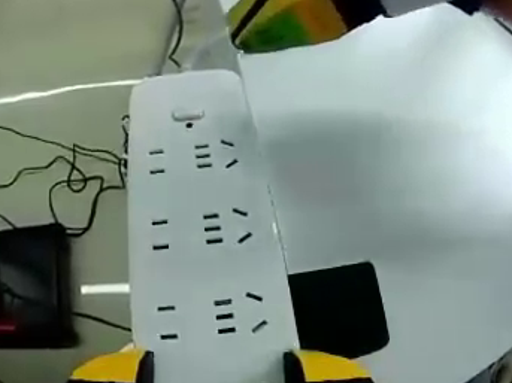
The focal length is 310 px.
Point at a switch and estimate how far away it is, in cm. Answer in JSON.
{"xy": [190, 116], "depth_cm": 17.8}
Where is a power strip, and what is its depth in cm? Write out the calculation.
Position in the image: (208, 254)
Endpoints: (130, 283), (283, 261)
Apparent span = sqrt((283 - 130)^2 + (283 - 261)^2) = 155 px
Actual span ≈ 7.1 cm
Depth = focal length * actual span / apparent span = 310 * 7.1 / 155 = 14.2 cm
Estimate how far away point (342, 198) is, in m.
0.182
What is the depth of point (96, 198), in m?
0.980
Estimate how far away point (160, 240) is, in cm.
14.6
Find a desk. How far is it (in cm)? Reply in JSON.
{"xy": [432, 164], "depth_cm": 20.8}
